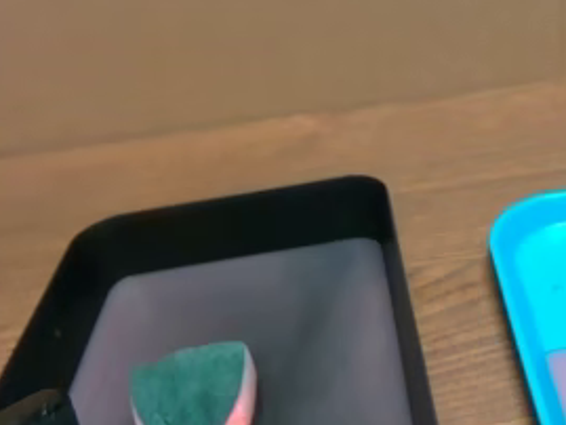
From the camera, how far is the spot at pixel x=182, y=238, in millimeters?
Looks like 440 mm.
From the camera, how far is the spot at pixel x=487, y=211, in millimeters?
Looks like 431 mm.
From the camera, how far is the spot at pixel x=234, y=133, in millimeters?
Looks like 627 mm.
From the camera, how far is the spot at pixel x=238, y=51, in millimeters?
Looks like 614 mm.
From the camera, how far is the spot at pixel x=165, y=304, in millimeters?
Looks like 422 mm.
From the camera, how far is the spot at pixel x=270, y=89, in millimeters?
Looks like 627 mm.
